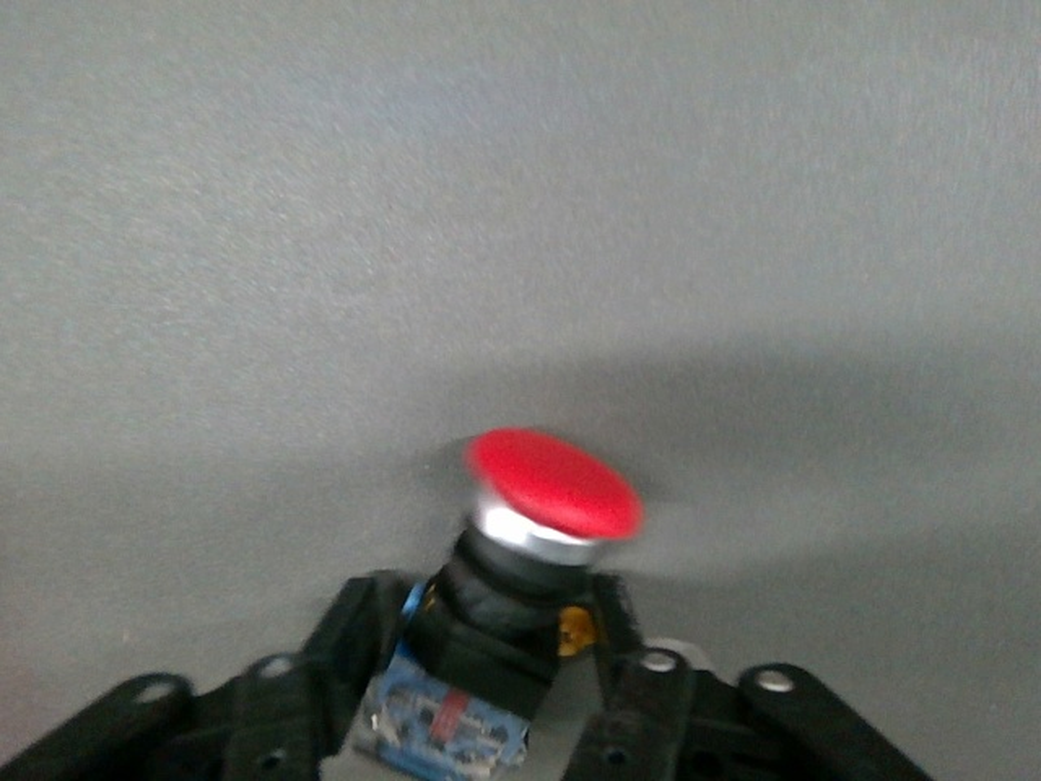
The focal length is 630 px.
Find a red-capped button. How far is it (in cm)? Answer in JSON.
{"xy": [550, 480], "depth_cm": 12.6}
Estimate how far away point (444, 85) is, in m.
0.144
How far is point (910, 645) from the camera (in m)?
0.160
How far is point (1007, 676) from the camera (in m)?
0.161
